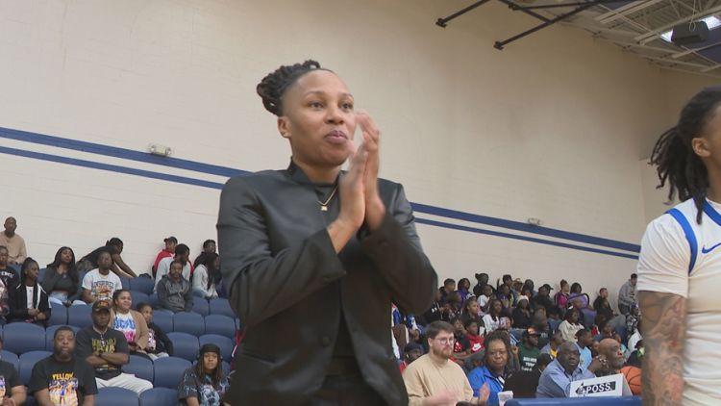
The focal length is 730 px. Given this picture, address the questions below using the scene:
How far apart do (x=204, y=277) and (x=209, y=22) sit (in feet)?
13.3

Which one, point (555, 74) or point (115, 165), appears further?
point (555, 74)

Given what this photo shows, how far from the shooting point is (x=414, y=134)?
1352 centimetres

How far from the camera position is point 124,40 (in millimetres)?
10531

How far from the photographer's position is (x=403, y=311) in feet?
4.79

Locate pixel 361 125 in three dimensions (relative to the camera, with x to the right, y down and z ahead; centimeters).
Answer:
(0, -14, 131)

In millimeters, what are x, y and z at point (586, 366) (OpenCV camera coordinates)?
(2770, 1994, 8969)

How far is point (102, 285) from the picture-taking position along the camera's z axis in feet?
28.7

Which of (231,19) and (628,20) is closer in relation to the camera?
(231,19)

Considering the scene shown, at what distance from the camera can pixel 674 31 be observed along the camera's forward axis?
12.9m

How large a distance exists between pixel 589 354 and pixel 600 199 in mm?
7074

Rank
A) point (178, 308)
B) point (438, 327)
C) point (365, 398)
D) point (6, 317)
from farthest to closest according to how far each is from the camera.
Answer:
point (178, 308)
point (6, 317)
point (438, 327)
point (365, 398)

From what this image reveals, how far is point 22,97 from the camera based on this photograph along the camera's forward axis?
382 inches

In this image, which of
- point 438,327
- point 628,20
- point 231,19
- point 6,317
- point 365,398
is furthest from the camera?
point 628,20

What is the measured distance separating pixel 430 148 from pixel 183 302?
616 cm

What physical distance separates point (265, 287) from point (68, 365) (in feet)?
18.1

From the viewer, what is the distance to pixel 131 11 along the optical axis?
35.0ft

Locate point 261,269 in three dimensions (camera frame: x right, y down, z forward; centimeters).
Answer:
(-18, 12, 130)

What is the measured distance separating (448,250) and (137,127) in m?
6.02

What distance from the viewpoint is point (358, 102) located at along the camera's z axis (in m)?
13.0

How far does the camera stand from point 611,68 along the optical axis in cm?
1750

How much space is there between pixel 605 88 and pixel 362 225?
17104mm

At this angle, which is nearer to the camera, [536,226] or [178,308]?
[178,308]
